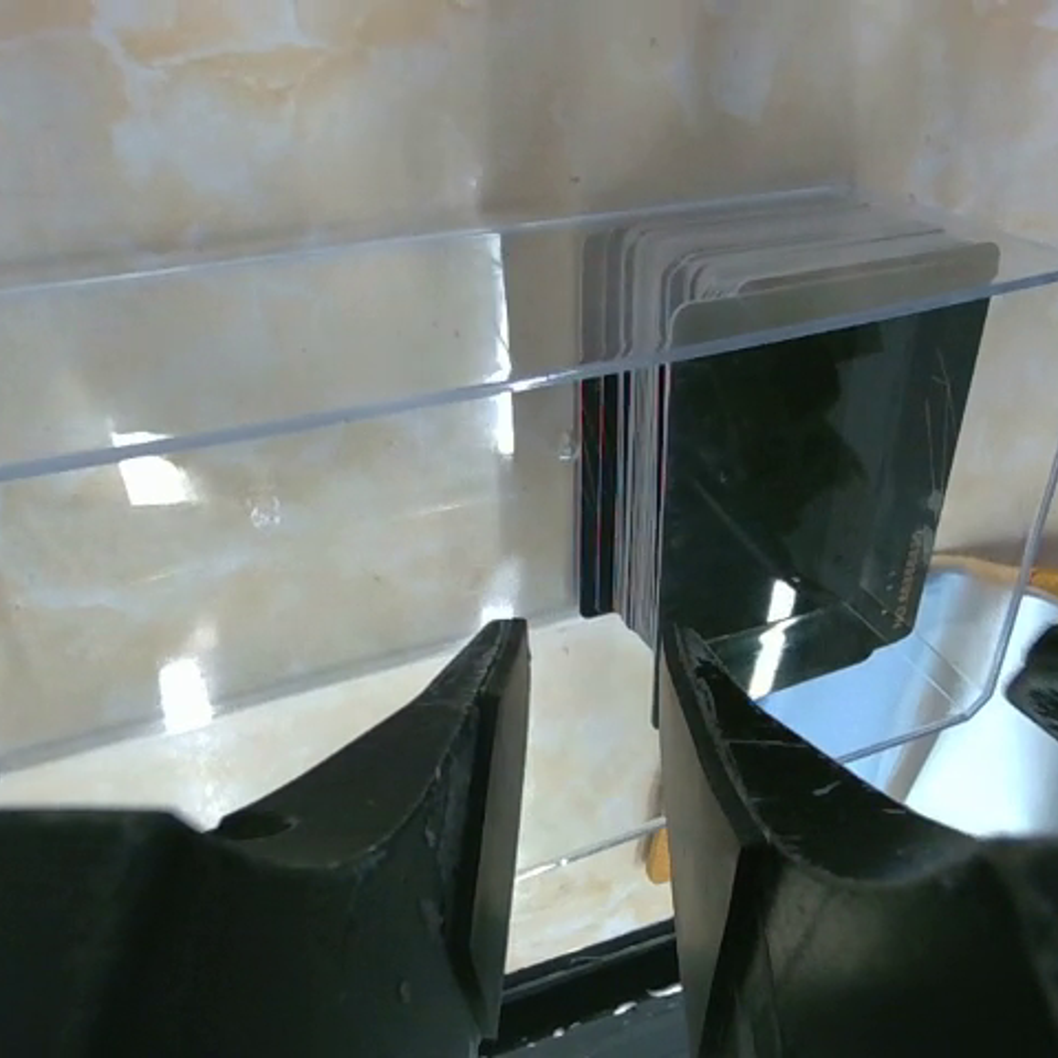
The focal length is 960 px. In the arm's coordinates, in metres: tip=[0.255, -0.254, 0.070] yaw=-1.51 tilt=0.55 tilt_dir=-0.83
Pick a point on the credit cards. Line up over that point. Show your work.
Credit cards: at (805, 463)
Where the gripper would land: (467, 498)
Gap right in the image ≈ 0.049 m
Gap up in the image ≈ 0.017 m
Image right, in the arm's axes = (cos(yaw), sin(yaw)) = (cos(-1.51), sin(-1.51)) = (0.061, -0.998)
Image up, in the arm's axes = (-sin(yaw), cos(yaw)) = (0.998, 0.061)
Move = gap right · image right + gap up · image up = 0.049 · (0.061, -0.998) + 0.017 · (0.998, 0.061) = (0.020, -0.048) m
New position = tip + move = (0.255, -0.254) + (0.020, -0.048) = (0.275, -0.302) m
Length of the move = √(0.020² + (-0.048)²) = 0.052 m
Lined up already (within 0.02 m)? 0.052 ≥ 0.02, so no
